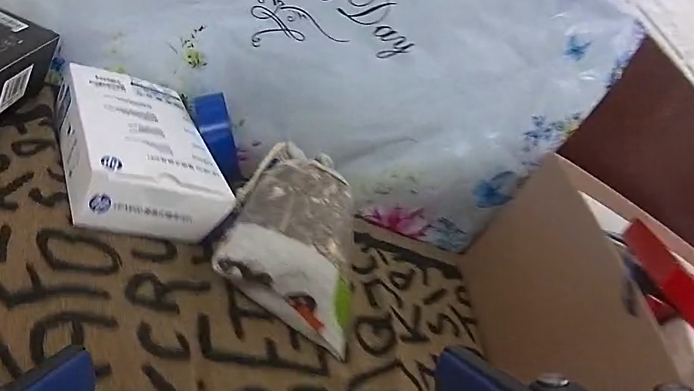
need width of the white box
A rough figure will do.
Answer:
86 mm
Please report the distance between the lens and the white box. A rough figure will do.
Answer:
257 mm
